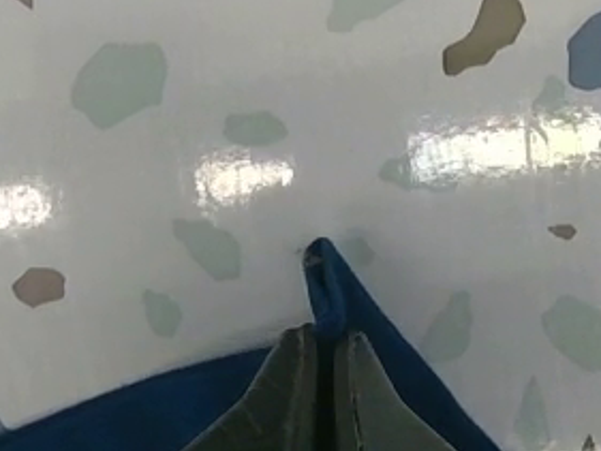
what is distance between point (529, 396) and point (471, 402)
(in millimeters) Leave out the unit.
12
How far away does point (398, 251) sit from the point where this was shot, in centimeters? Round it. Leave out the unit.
16
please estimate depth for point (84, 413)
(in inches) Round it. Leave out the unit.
7
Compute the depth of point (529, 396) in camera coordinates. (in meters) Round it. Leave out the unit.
0.17
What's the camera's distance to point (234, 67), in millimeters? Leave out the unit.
161
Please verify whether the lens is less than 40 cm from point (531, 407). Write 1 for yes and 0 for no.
1
